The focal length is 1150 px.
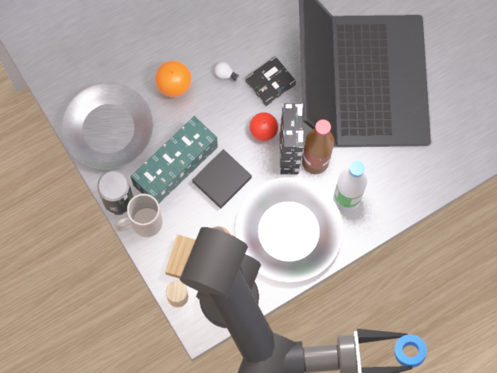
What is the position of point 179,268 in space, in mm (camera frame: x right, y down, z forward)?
(-144, 172, 2426)

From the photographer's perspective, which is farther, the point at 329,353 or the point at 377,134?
the point at 377,134

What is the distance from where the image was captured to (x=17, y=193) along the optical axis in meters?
3.201

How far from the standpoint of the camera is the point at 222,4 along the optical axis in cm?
262.6

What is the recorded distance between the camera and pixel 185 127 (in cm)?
246.8

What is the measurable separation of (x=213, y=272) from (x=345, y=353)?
0.313 meters

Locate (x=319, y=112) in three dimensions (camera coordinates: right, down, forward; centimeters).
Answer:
(15.0, -15.7, 243.9)

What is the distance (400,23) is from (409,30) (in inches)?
1.04

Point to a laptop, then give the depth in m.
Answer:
(364, 77), 2.568 m

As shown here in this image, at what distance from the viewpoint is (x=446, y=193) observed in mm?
2508

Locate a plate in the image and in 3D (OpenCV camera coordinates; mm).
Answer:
(107, 126), at (-310, -132, 2538)

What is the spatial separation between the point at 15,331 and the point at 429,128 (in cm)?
127.5

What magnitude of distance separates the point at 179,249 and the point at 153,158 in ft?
0.658

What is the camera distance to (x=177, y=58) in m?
2.588

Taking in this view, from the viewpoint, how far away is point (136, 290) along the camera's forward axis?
3.130 meters

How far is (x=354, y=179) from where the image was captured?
2309mm

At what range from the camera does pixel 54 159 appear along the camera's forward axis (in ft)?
10.594

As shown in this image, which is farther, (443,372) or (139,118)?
(443,372)

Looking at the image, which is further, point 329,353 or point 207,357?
point 207,357
